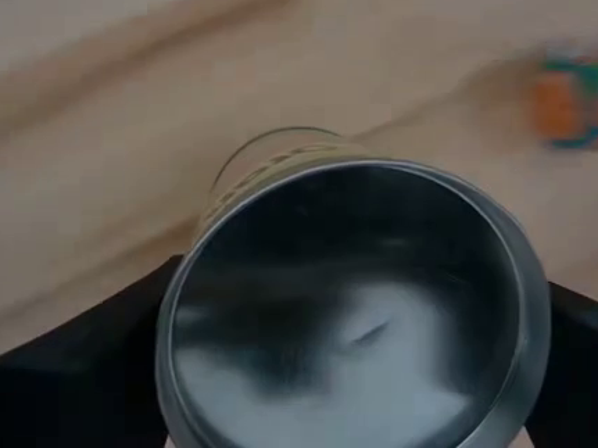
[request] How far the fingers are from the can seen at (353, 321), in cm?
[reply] Approx. 1.8 cm
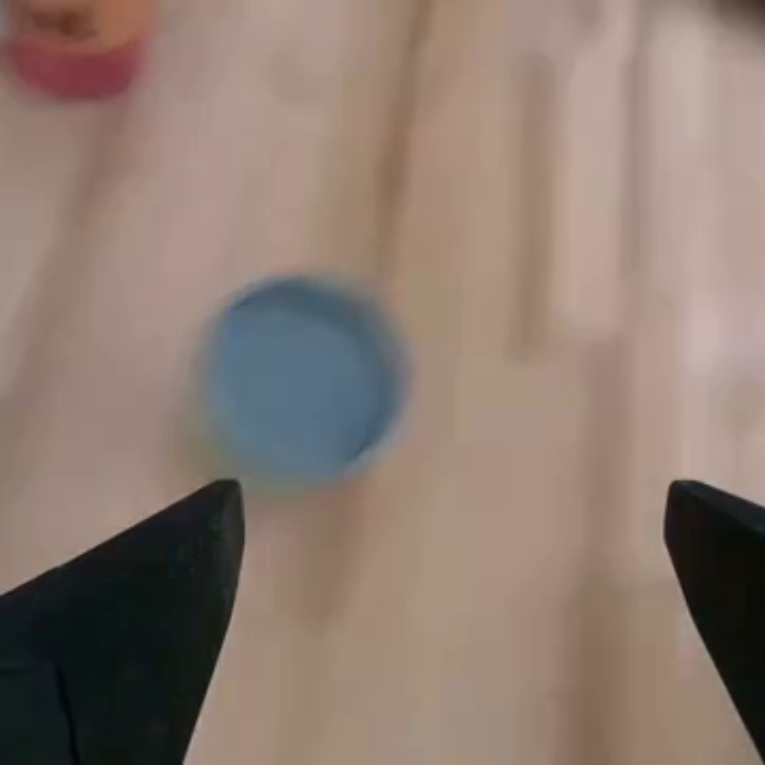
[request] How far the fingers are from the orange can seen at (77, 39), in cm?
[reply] Approx. 25.6 cm
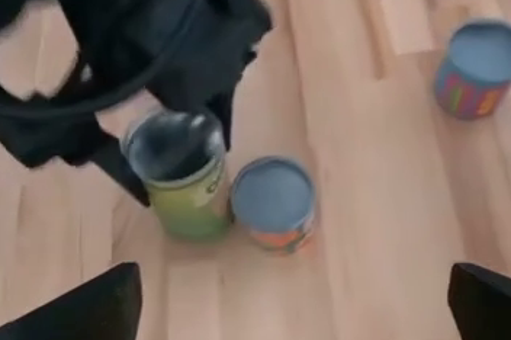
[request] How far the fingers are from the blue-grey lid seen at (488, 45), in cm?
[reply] Approx. 36.7 cm
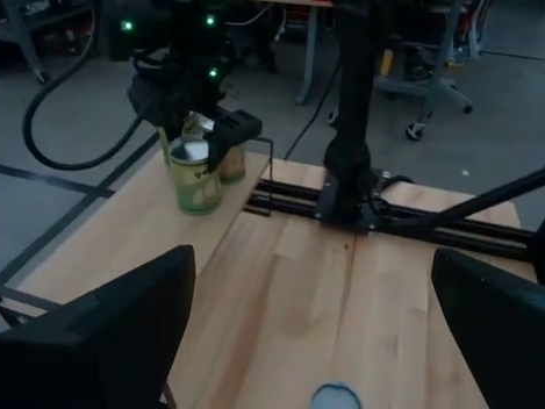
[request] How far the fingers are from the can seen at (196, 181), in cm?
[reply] Approx. 43.7 cm
